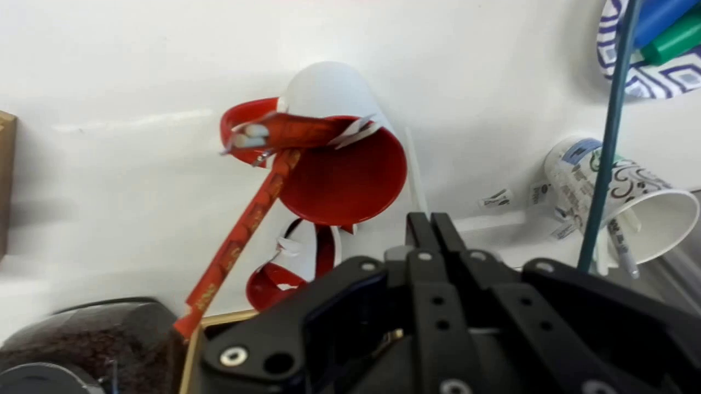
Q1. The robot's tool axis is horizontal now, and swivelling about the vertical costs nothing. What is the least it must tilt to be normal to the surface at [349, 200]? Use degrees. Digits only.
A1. 12

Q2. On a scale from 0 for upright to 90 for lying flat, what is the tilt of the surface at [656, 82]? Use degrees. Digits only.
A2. 32

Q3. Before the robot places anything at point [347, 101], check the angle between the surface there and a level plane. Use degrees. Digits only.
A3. 85

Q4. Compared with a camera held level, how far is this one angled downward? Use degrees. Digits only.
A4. 50

